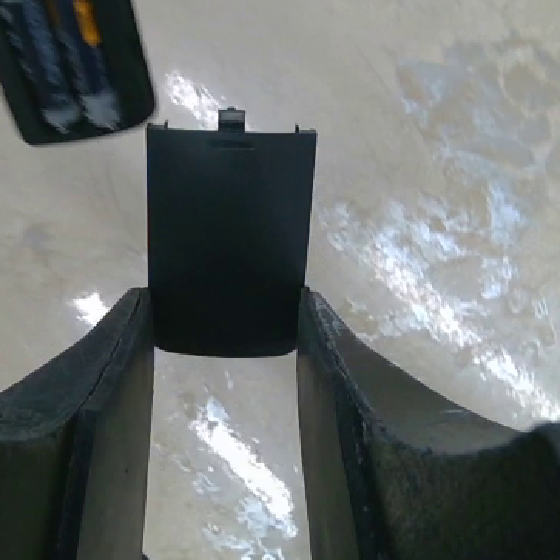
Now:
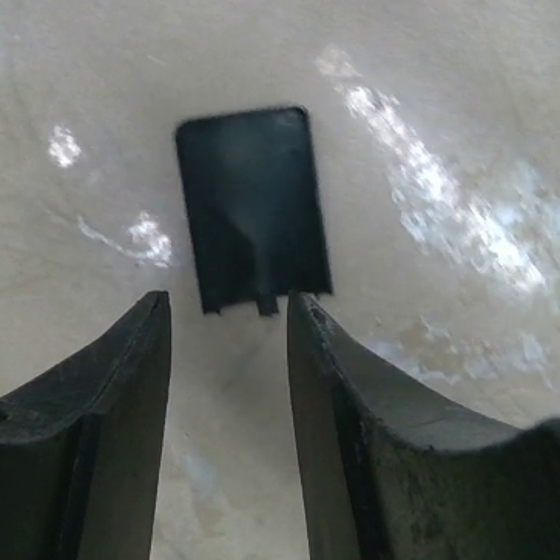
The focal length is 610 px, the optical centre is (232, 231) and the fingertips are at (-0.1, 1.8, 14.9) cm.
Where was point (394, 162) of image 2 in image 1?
[319, 206]
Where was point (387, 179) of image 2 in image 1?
[317, 216]
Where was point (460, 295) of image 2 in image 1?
[369, 282]
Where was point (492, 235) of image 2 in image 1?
[383, 244]
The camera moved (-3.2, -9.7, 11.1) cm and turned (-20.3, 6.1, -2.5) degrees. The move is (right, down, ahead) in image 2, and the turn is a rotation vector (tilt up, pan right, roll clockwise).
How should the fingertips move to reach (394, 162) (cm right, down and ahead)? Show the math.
In image 1: (319, 206)
Lens distortion: small
With the camera's turn undone = (319, 206) rotated by (20.3, -6.1, 2.5) degrees = (263, -19)
Shift in y = -19 - 162 = -181 px
Pixels from centre = -19 - 231 = -250 px
Depth = (focal length * move down - pixels from centre * move ahead) / shift = (610 * (-9.7) - (-250) * 11.1) / (-181) = (-5917 - (-2775)) / (-181) = -3142 / (-181) = 17.4 cm
Right of the camera = (x - centre x) * depth / focal length = (394 - 232) * 17.4 / 610 = 4.6 cm
Down from the camera = (y - centre y) * depth / focal length = (162 - 231) * 17.4 / 610 = -2.0 cm
Offset = (right, down, depth) - fingertips = (4.6, -2.0, 17.4) - (-0.1, 1.8, 14.9) = (4.7, -3.8, 2.5) cm
Between the fingers? no
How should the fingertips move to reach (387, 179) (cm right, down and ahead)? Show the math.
In image 1: (317, 216)
Lens distortion: small
With the camera's turn undone = (317, 216) rotated by (20.3, -6.1, 2.5) degrees = (260, -8)
Shift in y = -8 - 179 = -187 px
Pixels from centre = -8 - 231 = -239 px
Depth = (focal length * move down - pixels from centre * move ahead) / shift = (610 * (-9.7) - (-239) * 11.1) / (-187) = (-5917 - (-2652.9)) / (-187) = -3264.1 / (-187) = 17.5 cm
Right of the camera = (x - centre x) * depth / focal length = (387 - 232) * 17.5 / 610 = 4.4 cm
Down from the camera = (y - centre y) * depth / focal length = (179 - 231) * 17.5 / 610 = -1.5 cm
Offset = (right, down, depth) - fingertips = (4.4, -1.5, 17.5) - (-0.1, 1.8, 14.9) = (4.5, -3.3, 2.6) cm
Between the fingers? no
